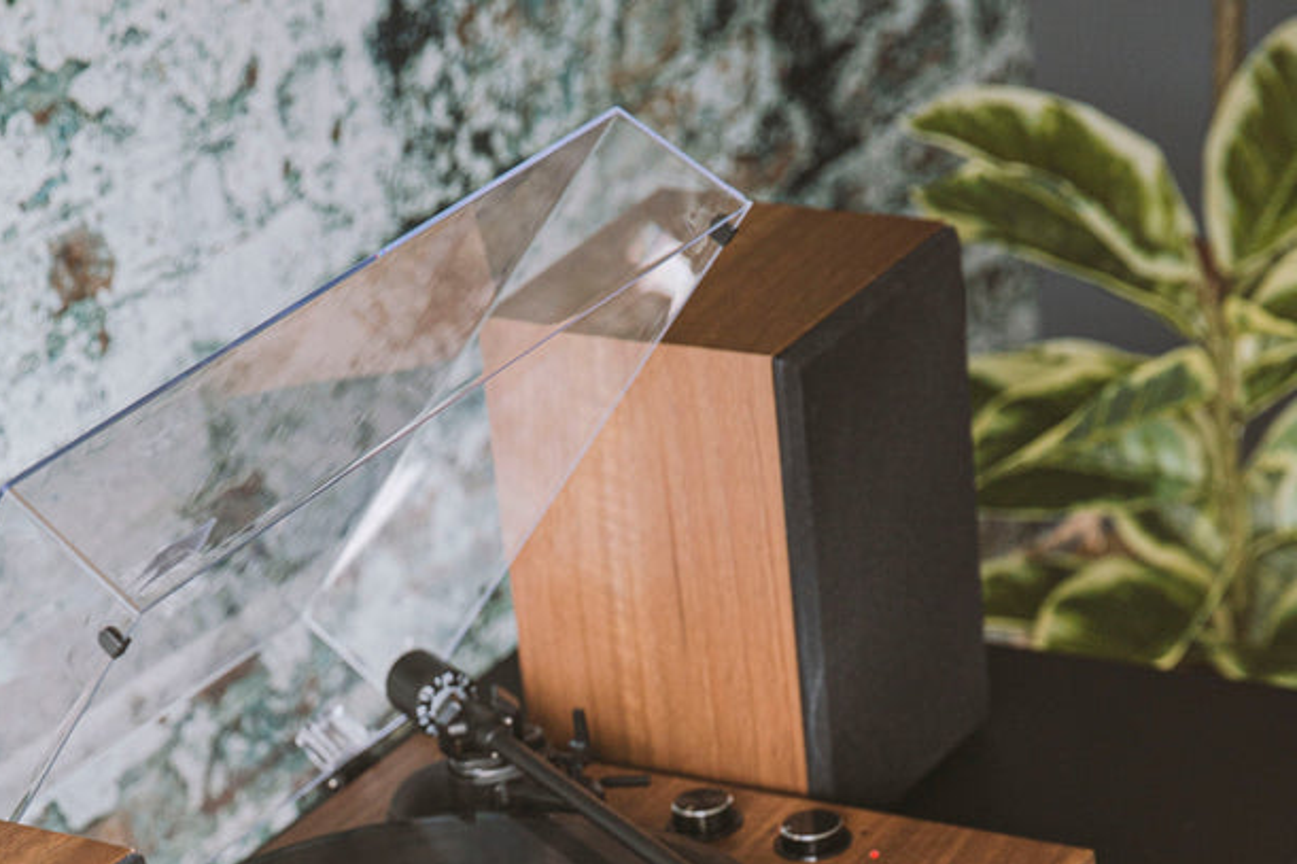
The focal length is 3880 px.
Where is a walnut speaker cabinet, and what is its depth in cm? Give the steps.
Location: (775, 523)
Opposite edges: (699, 773), (869, 217)
Apparent size = sqrt((869 - 699)**2 + (773 - 217)**2) = 581 px
Physical size ~ 27.3 cm
Depth = focal length * physical size / apparent size = 3880 * 27.3 / 581 = 182.3 cm
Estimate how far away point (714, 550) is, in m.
1.806
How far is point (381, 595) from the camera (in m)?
1.759
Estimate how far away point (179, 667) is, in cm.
160.7
